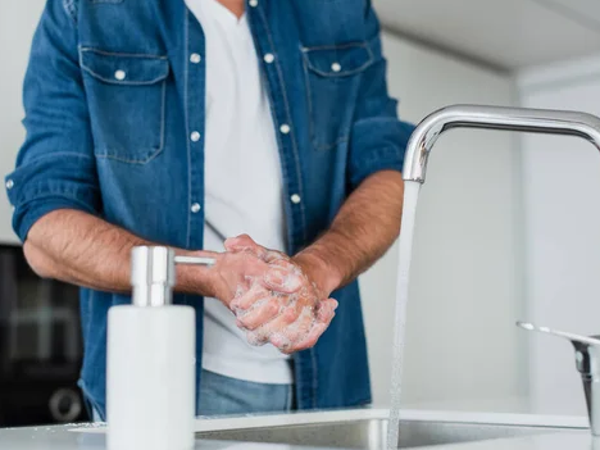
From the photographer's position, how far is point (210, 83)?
1.42 meters

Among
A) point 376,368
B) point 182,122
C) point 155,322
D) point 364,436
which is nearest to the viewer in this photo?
point 155,322

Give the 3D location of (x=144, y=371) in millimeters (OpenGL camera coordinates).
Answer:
(-104, -97, -664)

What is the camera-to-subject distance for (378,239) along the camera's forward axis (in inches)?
53.3

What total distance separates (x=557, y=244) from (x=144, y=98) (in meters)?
2.53

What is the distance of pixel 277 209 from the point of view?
1.40 metres

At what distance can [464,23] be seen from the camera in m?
3.09

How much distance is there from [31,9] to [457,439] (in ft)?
4.68

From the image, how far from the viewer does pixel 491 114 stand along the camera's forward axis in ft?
2.77

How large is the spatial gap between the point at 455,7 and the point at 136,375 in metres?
2.45

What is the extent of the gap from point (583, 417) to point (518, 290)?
8.50 ft

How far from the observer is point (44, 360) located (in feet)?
6.82

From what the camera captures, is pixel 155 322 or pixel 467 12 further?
pixel 467 12

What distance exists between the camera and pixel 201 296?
132 cm

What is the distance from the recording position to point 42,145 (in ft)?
4.30

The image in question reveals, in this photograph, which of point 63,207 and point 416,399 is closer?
point 63,207

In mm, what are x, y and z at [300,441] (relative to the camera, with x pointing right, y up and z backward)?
(1, -229, -1054)

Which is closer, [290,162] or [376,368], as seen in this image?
[290,162]

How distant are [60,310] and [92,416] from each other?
80 centimetres

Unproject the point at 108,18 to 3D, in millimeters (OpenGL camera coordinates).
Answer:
(-268, 289, -1396)

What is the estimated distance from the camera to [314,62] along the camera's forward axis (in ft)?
4.92

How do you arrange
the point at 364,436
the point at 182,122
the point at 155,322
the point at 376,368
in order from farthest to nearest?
1. the point at 376,368
2. the point at 182,122
3. the point at 364,436
4. the point at 155,322

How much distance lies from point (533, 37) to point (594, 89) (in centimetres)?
43
